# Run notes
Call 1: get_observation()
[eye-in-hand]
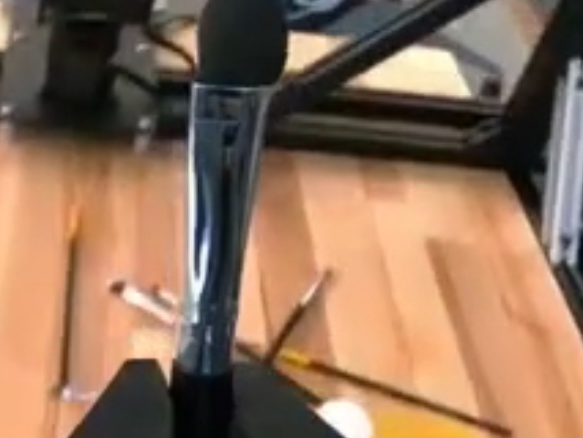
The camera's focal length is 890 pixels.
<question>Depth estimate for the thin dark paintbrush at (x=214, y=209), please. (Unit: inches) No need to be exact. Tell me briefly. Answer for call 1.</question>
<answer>Around 4 inches.</answer>
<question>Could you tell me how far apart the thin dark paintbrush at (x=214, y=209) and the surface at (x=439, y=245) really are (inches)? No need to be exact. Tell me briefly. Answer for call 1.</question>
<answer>Straight line: 24 inches.</answer>
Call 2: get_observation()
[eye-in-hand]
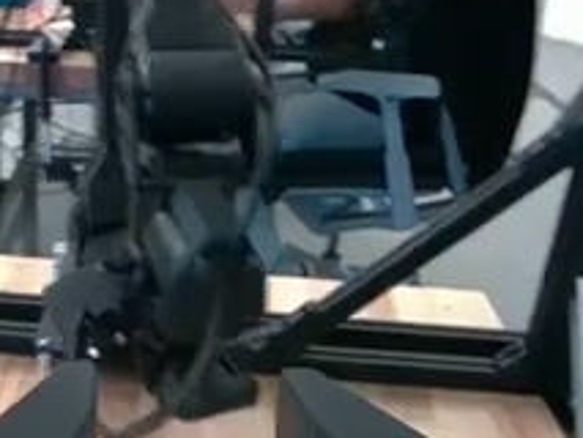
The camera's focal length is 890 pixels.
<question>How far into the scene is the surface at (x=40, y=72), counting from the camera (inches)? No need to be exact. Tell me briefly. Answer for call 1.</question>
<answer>The depth is 27 inches.</answer>
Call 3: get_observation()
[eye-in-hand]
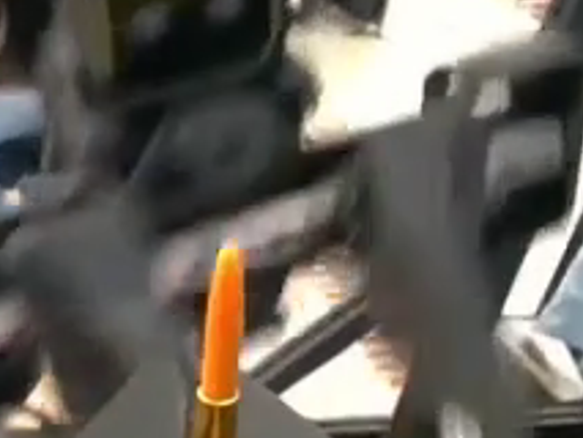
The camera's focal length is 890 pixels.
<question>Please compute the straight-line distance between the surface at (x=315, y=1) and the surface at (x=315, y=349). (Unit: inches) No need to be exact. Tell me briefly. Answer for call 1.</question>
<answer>I'd say 74 inches.</answer>
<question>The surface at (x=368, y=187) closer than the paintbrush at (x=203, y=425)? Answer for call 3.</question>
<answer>No.</answer>
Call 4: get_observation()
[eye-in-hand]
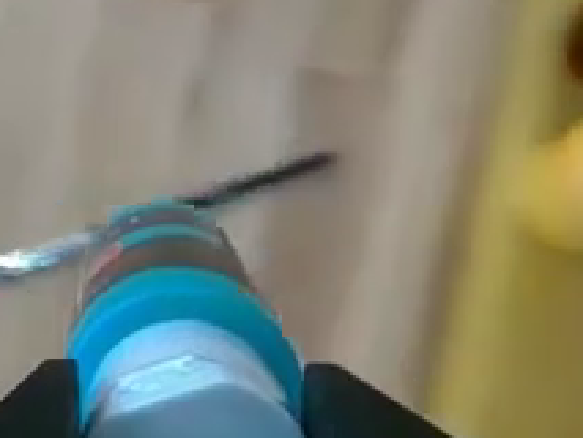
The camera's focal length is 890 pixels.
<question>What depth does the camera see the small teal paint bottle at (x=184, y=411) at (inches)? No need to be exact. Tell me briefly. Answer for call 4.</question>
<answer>Depth: 4 inches.</answer>
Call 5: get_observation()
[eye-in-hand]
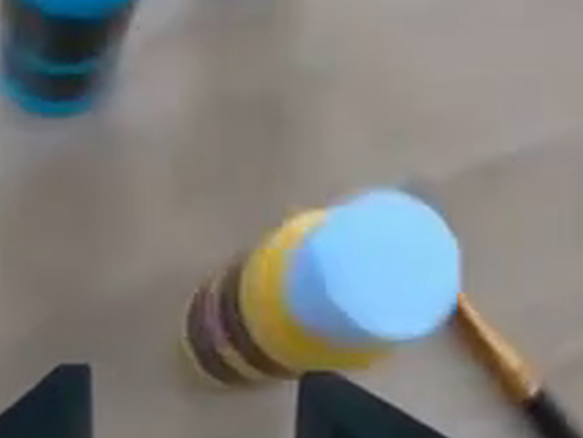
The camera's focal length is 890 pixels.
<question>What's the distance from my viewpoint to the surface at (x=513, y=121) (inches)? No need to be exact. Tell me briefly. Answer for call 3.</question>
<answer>I'd estimate 9 inches.</answer>
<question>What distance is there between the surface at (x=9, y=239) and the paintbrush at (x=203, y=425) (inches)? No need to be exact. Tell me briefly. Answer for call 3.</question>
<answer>Roughly 4 inches.</answer>
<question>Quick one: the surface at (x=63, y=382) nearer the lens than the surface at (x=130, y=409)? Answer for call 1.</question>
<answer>No.</answer>
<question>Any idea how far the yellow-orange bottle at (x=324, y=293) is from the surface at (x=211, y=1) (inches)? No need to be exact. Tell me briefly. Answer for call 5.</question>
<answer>Around 6 inches.</answer>
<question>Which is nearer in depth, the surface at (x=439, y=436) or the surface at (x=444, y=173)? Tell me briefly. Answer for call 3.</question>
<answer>Going with the surface at (x=444, y=173).</answer>
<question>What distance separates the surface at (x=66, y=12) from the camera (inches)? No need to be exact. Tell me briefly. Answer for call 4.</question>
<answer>It's about 15 inches away.</answer>
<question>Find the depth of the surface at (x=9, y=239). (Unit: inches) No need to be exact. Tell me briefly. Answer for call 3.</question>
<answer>Roughly 7 inches.</answer>
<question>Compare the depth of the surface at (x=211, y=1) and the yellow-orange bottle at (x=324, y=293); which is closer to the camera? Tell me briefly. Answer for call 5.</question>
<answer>The yellow-orange bottle at (x=324, y=293) is in front.</answer>
